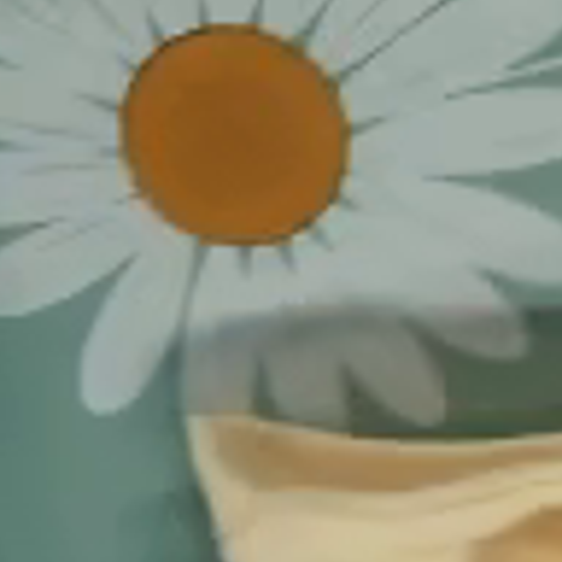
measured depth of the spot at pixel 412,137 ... 23 centimeters
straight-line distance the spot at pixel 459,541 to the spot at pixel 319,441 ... 3 centimeters
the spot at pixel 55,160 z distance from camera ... 24 centimeters
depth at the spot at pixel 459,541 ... 24 centimeters
